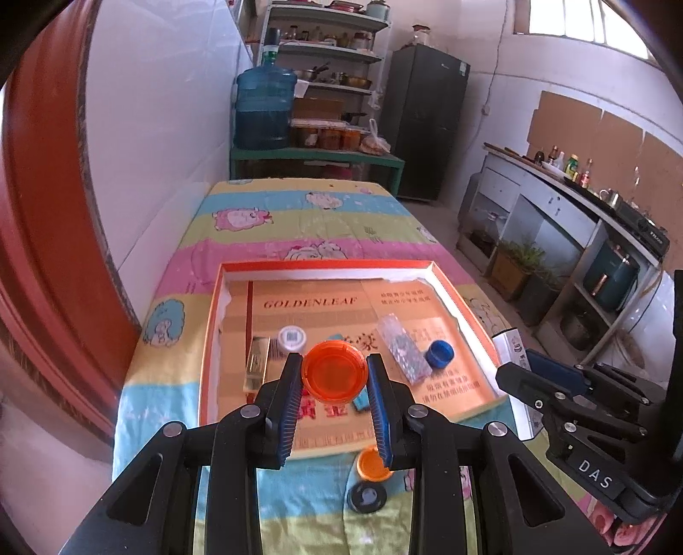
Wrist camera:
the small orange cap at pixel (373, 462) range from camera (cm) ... 18.0
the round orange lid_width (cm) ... 3.0
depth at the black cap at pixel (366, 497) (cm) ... 15.1
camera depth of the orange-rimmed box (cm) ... 22.0
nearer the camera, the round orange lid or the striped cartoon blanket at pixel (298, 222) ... round orange lid
